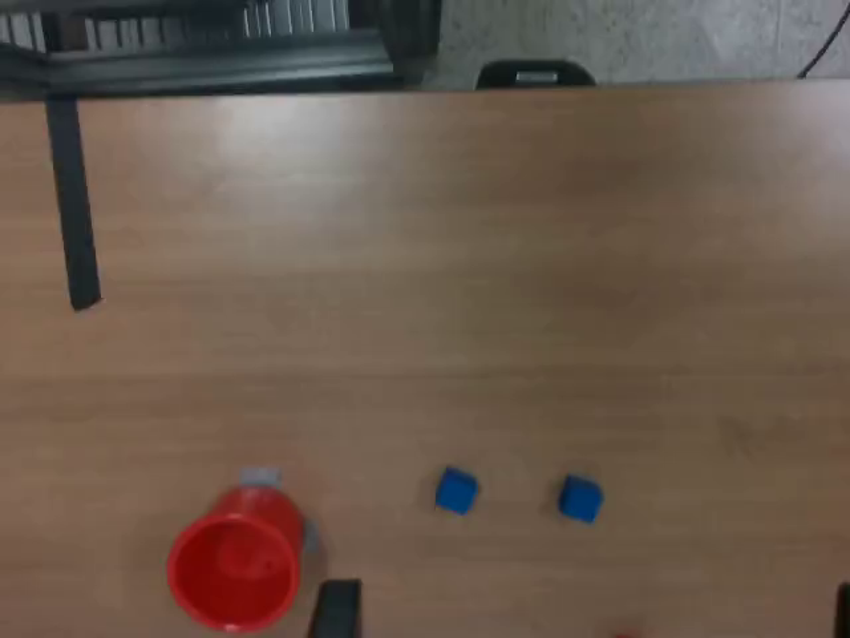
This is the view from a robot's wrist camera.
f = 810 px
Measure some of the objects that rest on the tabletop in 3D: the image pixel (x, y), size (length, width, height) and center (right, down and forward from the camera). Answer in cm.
1. blue cube: [457, 491], [2.9, 2.8, 2.7], [2.4, 13.4, 64.1] cm
2. blue cube: [581, 499], [2.9, 2.8, 2.7], [12.1, 13.9, 64.2] cm

